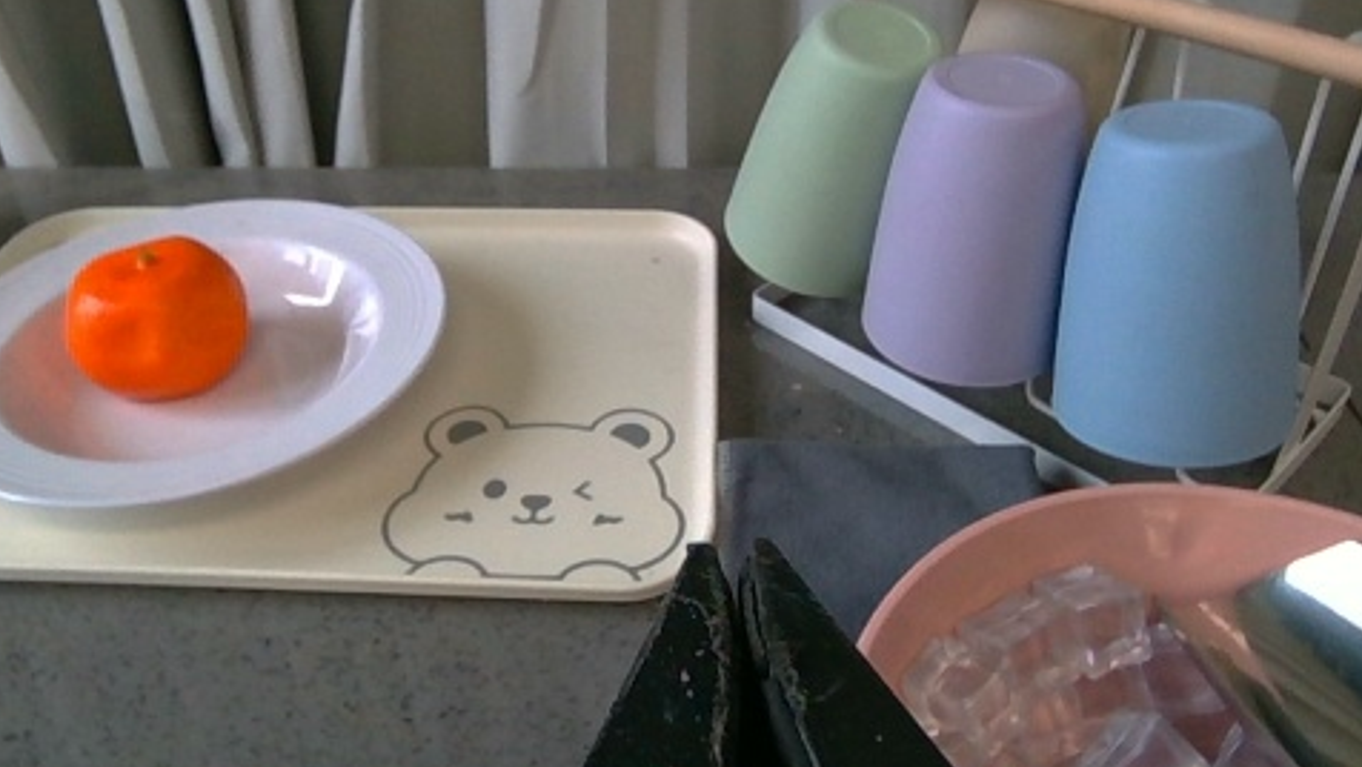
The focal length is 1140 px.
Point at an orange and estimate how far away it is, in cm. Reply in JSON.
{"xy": [155, 313], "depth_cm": 46.7}
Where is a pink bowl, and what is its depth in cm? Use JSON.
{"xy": [1186, 542], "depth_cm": 30.4}
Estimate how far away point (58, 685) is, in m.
0.374
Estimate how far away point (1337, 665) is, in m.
0.286
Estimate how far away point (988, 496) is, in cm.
41.3
